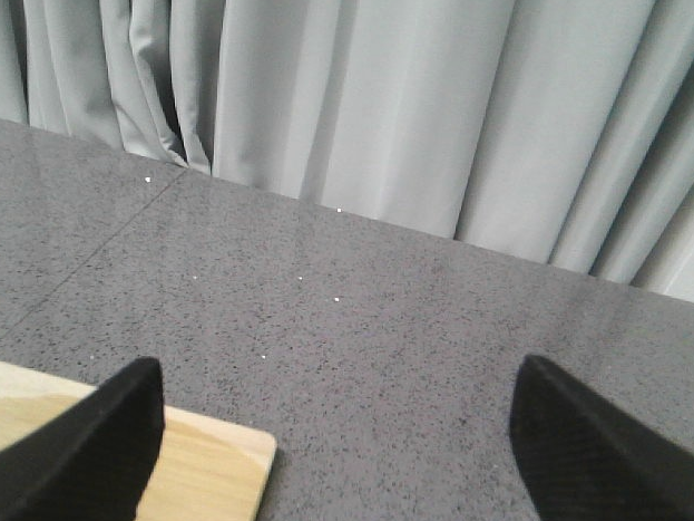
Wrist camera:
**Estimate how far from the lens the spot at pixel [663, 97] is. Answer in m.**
About 0.517 meters.

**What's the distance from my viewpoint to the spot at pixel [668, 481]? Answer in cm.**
Roughly 7.2 centimeters from the viewpoint.

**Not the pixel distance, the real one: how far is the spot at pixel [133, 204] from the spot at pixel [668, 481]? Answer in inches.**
They're about 22.2 inches apart.

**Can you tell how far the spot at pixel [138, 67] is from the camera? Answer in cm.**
It's about 56.7 centimeters away.

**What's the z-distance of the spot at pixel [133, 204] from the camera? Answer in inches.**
Looks like 22.2 inches.

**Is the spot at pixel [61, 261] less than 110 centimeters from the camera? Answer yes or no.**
Yes.

